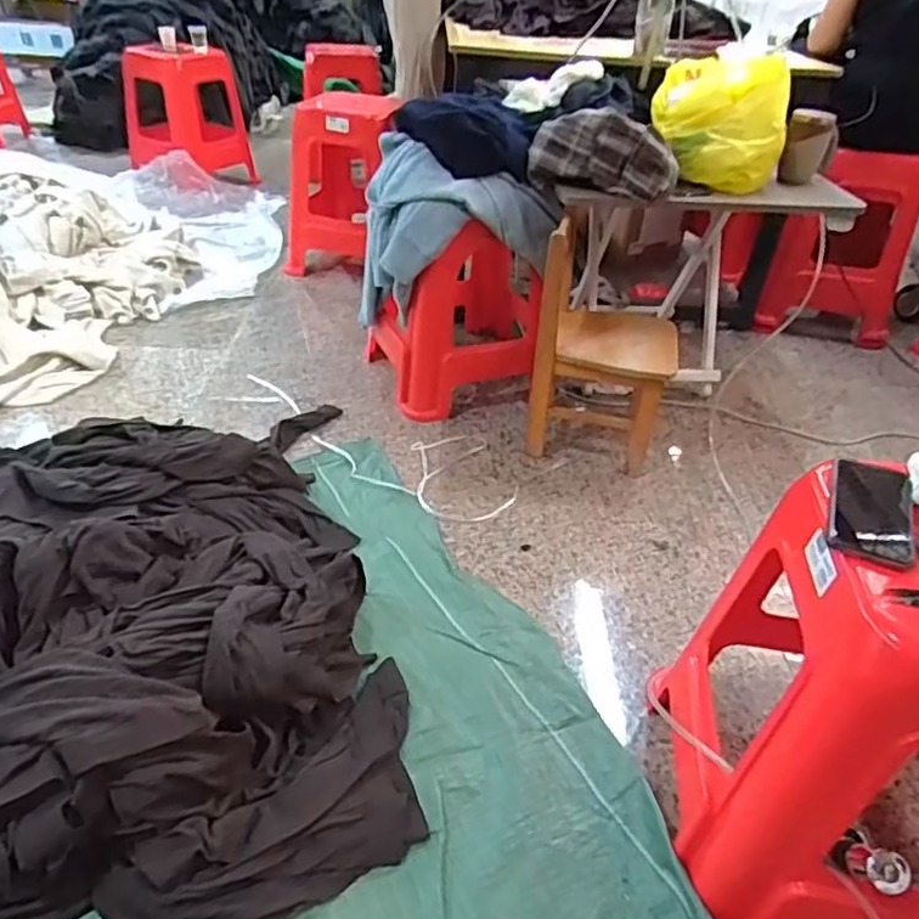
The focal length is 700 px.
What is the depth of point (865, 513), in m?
0.727
